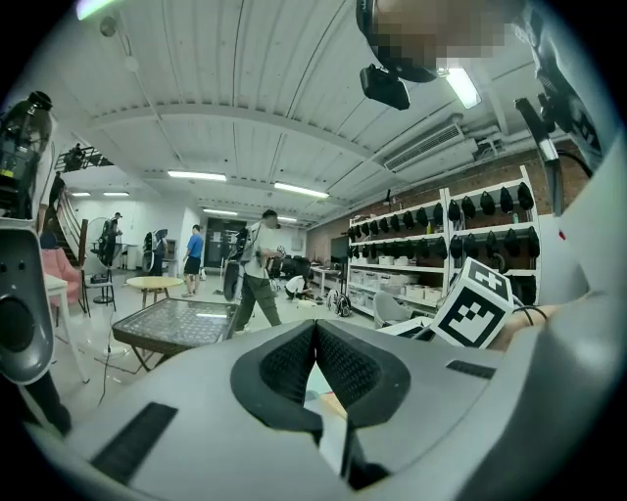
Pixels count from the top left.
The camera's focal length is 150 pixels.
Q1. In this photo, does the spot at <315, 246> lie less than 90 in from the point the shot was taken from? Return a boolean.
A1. false

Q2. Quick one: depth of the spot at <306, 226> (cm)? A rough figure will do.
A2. approximately 540 cm

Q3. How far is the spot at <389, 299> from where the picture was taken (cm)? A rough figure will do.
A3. approximately 128 cm

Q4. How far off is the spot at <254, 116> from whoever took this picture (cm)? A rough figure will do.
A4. approximately 145 cm

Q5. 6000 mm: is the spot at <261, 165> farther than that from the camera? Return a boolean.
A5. false

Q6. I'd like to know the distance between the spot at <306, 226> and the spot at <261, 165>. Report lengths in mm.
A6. approximately 2874 mm

